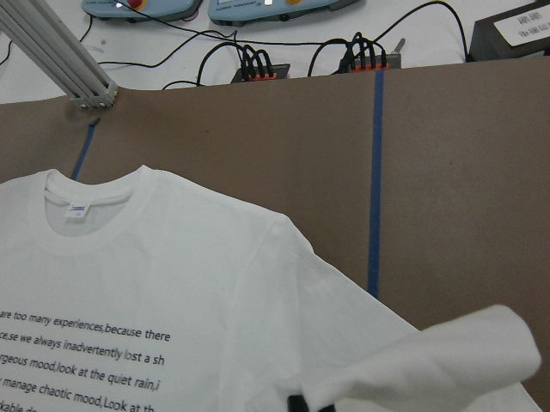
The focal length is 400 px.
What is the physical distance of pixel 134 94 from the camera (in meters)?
0.582

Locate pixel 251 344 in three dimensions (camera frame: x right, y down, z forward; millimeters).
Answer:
(-23, 130, 368)

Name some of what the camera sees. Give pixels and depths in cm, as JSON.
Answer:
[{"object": "raised sleeve", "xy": [429, 360], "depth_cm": 18.9}]

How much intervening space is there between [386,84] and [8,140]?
0.565 metres

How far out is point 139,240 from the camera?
0.463 metres

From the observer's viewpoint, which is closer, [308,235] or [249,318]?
[249,318]

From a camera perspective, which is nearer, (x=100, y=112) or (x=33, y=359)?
(x=33, y=359)

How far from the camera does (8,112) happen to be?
0.647 metres

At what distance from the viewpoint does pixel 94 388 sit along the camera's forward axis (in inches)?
15.50

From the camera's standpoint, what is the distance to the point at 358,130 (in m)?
0.457

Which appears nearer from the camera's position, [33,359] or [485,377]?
[485,377]

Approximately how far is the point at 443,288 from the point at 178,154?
0.344 m

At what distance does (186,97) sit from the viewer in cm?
55.4

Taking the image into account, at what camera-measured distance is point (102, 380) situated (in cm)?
39.5

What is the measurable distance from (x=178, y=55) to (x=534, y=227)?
2.162 feet

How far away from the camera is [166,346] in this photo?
15.52 inches

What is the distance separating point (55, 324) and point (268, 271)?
0.817 feet

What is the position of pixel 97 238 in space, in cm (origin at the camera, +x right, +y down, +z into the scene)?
(-21.6, 4.1, 48.1)
